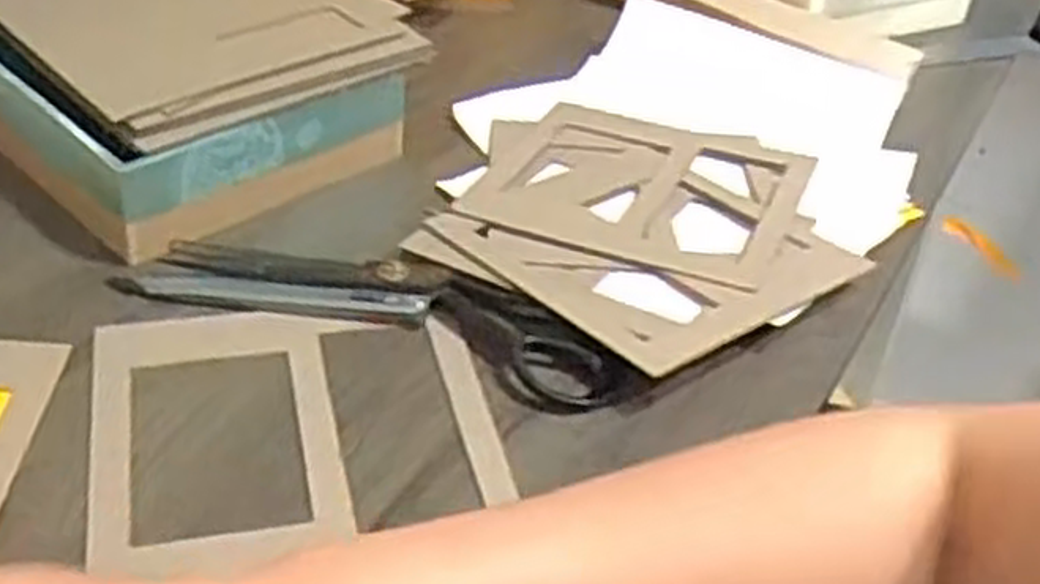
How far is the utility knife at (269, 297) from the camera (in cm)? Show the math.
Edge pixels: (107, 280), (428, 312)
Physical size across the view ≈ 15.8 cm
Apparent size = √((428 - 107)² + (312 - 280)²) = 323 px
Focal length ≈ 1180 px
Depth = focal length × physical size / apparent size = 1180 × 15.8 / 323 = 57.7 cm
